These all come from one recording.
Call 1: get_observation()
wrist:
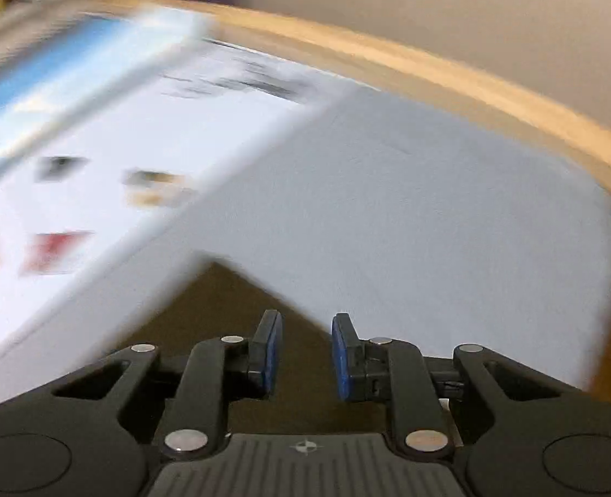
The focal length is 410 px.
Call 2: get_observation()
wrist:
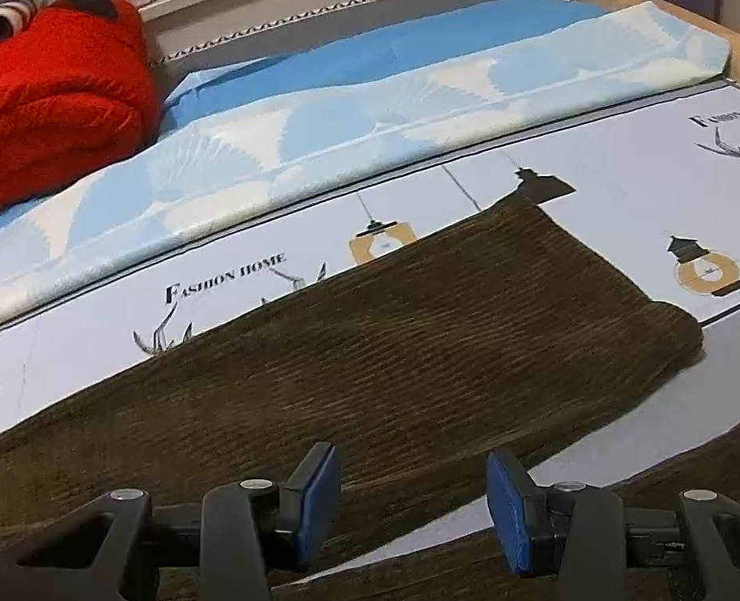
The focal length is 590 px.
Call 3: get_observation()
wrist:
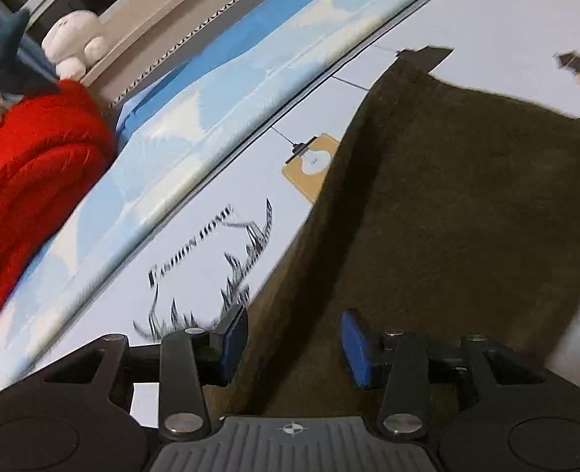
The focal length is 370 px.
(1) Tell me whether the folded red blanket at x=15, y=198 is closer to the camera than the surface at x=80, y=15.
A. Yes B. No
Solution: A
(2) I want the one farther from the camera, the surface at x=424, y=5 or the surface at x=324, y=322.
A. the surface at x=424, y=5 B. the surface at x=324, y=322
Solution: A
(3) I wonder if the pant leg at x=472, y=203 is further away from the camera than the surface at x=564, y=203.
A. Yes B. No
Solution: A
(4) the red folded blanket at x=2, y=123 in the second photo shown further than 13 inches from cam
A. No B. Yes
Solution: B
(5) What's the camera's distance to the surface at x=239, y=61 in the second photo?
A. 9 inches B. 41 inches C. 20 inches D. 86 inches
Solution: B
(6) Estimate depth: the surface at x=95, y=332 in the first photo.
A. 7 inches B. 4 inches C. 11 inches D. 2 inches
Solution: C
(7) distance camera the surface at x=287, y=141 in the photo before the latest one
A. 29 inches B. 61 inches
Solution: A
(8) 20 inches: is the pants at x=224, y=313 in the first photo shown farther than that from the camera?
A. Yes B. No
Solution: B
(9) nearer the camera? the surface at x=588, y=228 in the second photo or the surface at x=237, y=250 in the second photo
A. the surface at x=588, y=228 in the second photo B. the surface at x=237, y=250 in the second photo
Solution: A
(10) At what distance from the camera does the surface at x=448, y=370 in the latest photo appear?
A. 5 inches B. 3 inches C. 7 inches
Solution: B
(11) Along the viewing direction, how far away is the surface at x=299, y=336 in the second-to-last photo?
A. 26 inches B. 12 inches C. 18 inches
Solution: C
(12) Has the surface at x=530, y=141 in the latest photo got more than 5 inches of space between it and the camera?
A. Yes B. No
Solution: A
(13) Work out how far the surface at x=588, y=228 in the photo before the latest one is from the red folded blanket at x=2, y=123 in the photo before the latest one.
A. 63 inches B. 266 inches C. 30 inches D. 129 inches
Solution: C
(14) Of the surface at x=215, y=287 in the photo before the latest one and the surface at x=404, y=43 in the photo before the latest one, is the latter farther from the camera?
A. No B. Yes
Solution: B
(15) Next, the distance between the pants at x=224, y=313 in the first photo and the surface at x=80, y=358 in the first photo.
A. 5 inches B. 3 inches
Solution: A
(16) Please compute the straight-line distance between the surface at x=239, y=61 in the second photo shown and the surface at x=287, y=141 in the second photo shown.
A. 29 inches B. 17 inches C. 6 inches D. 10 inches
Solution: B
